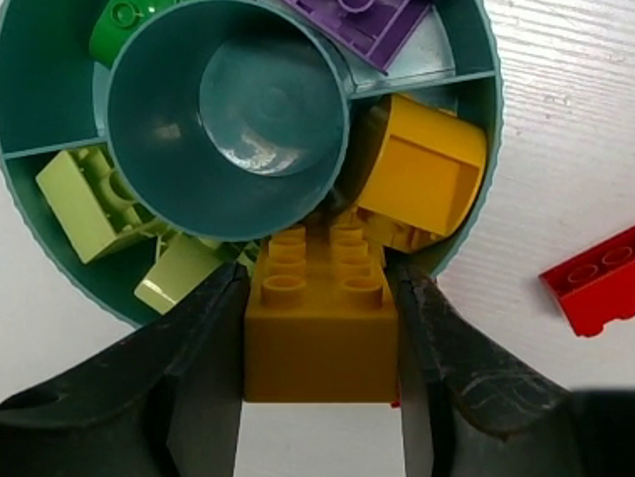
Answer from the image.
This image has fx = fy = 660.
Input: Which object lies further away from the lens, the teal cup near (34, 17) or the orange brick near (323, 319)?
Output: The teal cup sits farther back.
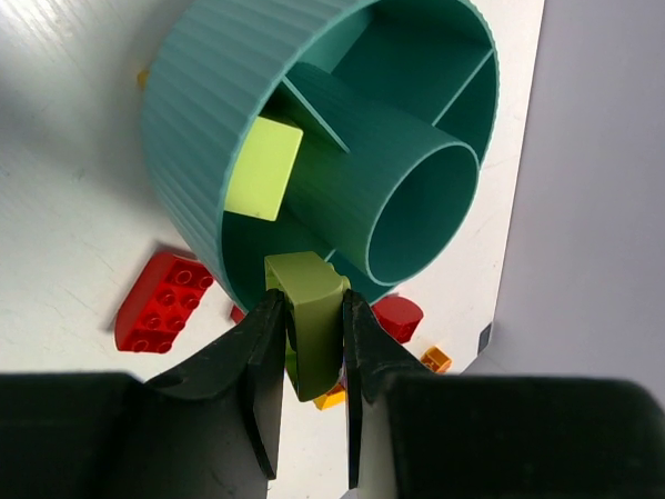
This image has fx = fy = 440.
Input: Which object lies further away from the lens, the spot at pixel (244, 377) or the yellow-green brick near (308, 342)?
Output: The yellow-green brick near (308, 342) sits farther back.
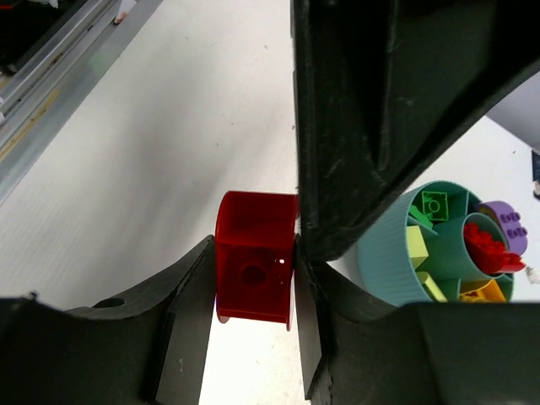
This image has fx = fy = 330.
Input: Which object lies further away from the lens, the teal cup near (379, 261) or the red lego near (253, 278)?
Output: The teal cup sits farther back.
